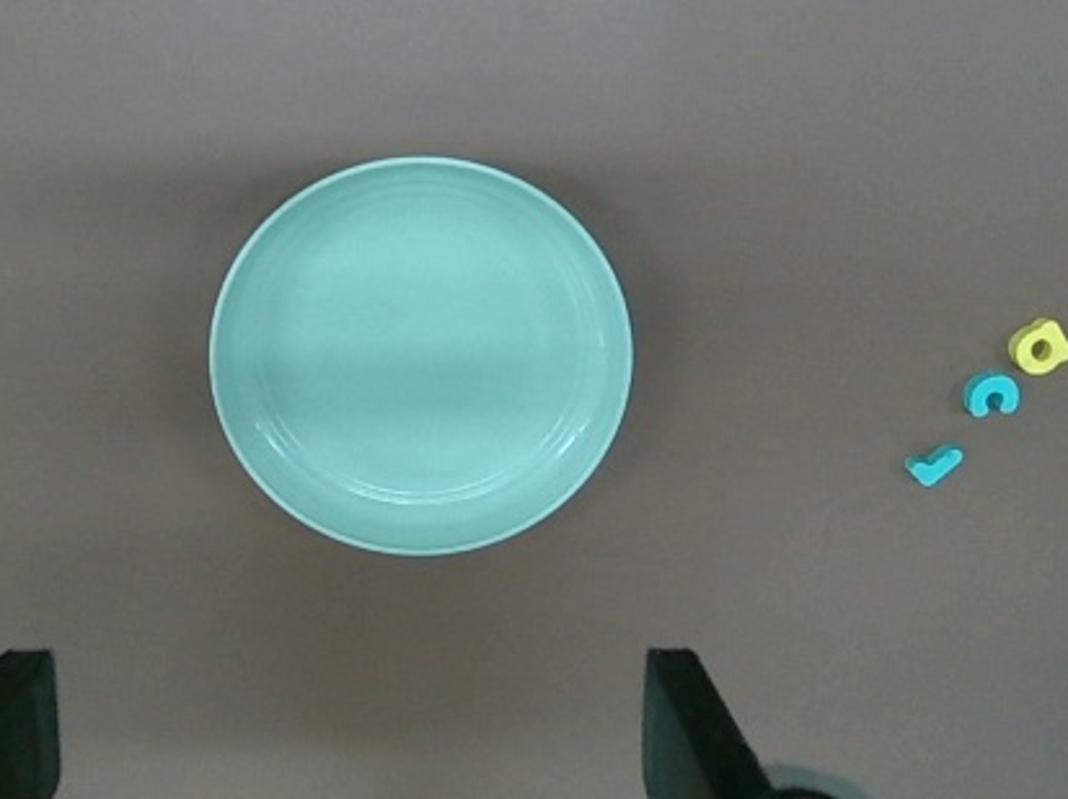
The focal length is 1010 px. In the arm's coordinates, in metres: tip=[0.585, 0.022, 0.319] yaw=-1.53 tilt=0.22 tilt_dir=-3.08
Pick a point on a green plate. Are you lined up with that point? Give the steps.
Green plate: pixel (420, 355)
Where the gripper would land: (390, 218)
Error right in the image ≈ 0.012 m
Error up in the image ≈ -0.069 m
Image right, in the arm's axes = (cos(yaw), sin(yaw)) = (cos(-1.53), sin(-1.53)) = (0.041, -0.999)
Image up, in the arm's axes = (-sin(yaw), cos(yaw)) = (0.999, 0.041)
Move = error right · image right + error up · image up = 0.012 · (0.041, -0.999) + (-0.069) · (0.999, 0.041) = (-0.068, -0.015) m
Goal = tip + move = (0.585, 0.022) + (-0.068, -0.015) = (0.517, 0.007) m
Length of the move = √((-0.068)² + (-0.015)²) = 0.070 m
Lined up (within 0.02 m)? 0.070 ≥ 0.02, so no
